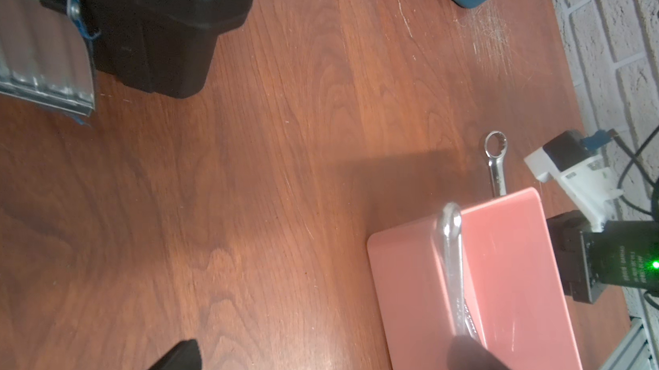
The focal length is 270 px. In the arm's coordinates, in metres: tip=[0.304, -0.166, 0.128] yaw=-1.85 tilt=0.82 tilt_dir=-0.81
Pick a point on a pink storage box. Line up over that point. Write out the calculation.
Pink storage box: at (514, 294)
Spot straight below the gripper: (253, 296)
Error right in the image ≈ 0.259 m
Error up in the image ≈ -0.011 m
Image right, in the arm's axes = (cos(yaw), sin(yaw)) = (cos(-1.85), sin(-1.85)) = (-0.276, -0.961)
Image up, in the arm's axes = (-sin(yaw), cos(yaw)) = (0.961, -0.276)
Move = error right * image right + error up * image up = 0.259 * (-0.276, -0.961) + (-0.011) * (0.961, -0.276) = (-0.082, -0.246) m
Goal = tip + move = (0.304, -0.166) + (-0.082, -0.246) = (0.222, -0.412) m
Distance to move = sqrt((-0.082)^2 + (-0.246)^2) = 0.259 m
Lined up to begin with (within 0.02 m)? 0.259 >= 0.02, so no
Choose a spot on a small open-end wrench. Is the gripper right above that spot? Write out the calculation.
Small open-end wrench: at (493, 159)
Spot straight below the gripper: (253, 296)
Error right in the image ≈ 0.317 m
Error up in the image ≈ 0.146 m
Image right, in the arm's axes = (cos(yaw), sin(yaw)) = (cos(-1.85), sin(-1.85)) = (-0.276, -0.961)
Image up, in the arm's axes = (-sin(yaw), cos(yaw)) = (0.961, -0.276)
Move = error right * image right + error up * image up = 0.317 * (-0.276, -0.961) + 0.146 * (0.961, -0.276) = (0.053, -0.345) m
Goal = tip + move = (0.304, -0.166) + (0.053, -0.345) = (0.357, -0.511) m
Distance to move = sqrt(0.053^2 + (-0.345)^2) = 0.349 m
Lined up (within 0.02 m)? 0.349 >= 0.02, so no
